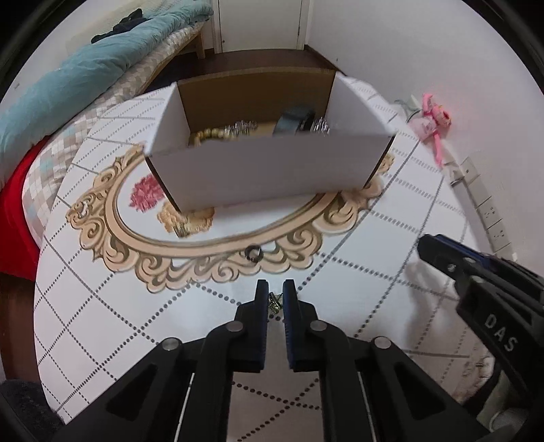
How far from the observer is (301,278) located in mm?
150

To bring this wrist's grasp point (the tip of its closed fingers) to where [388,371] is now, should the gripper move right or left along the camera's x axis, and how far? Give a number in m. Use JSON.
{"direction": "right", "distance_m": 0.036}

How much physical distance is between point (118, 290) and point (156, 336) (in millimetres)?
54

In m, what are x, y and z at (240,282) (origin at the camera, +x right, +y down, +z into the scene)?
(-0.024, 0.038, 0.147)

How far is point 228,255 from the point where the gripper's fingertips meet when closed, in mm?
45

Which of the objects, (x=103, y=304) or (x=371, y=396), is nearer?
(x=371, y=396)

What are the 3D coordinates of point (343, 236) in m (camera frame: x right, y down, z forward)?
(0.058, 0.005, 0.167)

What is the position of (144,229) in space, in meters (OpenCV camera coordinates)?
(-0.115, -0.001, 0.161)

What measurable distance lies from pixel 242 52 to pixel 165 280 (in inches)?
89.36

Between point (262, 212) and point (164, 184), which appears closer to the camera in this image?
point (164, 184)

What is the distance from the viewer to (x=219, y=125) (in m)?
0.216

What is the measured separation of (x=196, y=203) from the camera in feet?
0.534

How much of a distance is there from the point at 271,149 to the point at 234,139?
25 mm

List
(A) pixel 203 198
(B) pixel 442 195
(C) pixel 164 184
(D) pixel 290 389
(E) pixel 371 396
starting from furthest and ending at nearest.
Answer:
(B) pixel 442 195, (A) pixel 203 198, (C) pixel 164 184, (D) pixel 290 389, (E) pixel 371 396

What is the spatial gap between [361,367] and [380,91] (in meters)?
1.272

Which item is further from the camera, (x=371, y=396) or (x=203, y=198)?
(x=203, y=198)

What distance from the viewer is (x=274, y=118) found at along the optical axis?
0.732ft

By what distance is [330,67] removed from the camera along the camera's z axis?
128.4 cm

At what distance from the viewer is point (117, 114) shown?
257 mm

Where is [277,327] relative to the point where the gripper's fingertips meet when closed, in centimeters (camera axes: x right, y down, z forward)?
(0.3, 3.2, 0.3)

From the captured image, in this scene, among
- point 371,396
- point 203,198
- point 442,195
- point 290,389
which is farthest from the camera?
point 442,195

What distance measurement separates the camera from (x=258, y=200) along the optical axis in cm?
17.7

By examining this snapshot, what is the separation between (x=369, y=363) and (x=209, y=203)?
0.157 m

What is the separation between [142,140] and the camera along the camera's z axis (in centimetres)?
21.6

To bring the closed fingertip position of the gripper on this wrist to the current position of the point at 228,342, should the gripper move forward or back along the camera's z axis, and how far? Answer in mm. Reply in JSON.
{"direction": "back", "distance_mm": 66}

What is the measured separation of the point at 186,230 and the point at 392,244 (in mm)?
179

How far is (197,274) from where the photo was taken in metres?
0.148
